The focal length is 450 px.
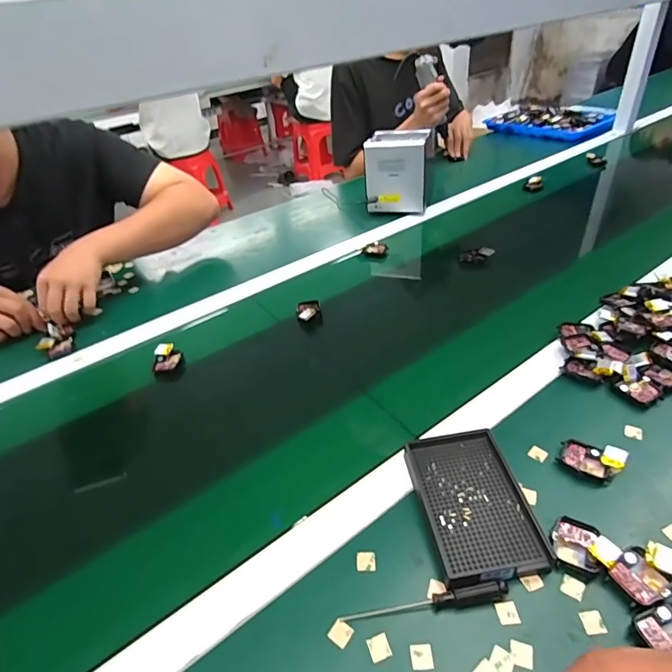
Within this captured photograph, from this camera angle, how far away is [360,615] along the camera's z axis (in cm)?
35.8

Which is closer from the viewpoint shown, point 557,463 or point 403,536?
point 403,536

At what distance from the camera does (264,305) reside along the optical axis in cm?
74.0

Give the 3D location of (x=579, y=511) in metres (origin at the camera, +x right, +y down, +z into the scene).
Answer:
(0.222, 0.159, 0.408)

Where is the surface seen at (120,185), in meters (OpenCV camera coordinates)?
(-0.415, -0.289, 0.864)

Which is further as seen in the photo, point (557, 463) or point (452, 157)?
point (452, 157)

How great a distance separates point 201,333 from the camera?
69.3cm

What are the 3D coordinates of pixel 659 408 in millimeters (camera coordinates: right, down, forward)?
(354, 80, 491)

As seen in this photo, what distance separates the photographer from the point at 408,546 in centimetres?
39.8

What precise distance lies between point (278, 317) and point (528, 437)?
0.398m

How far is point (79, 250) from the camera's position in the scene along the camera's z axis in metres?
0.736

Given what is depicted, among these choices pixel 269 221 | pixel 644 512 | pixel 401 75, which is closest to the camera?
pixel 644 512

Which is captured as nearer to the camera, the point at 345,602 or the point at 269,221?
the point at 345,602

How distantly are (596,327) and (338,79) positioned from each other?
0.995 metres

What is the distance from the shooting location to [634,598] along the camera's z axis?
1.125 feet

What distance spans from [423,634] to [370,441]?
0.194 m

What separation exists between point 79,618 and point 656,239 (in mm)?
1160

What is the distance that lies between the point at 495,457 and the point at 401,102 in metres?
1.139

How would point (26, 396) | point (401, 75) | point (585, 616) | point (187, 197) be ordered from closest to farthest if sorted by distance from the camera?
point (585, 616)
point (26, 396)
point (187, 197)
point (401, 75)

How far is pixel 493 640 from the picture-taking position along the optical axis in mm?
337

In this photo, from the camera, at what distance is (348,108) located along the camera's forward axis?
4.148ft

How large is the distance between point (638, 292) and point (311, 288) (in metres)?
0.501

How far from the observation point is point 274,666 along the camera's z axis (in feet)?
1.087
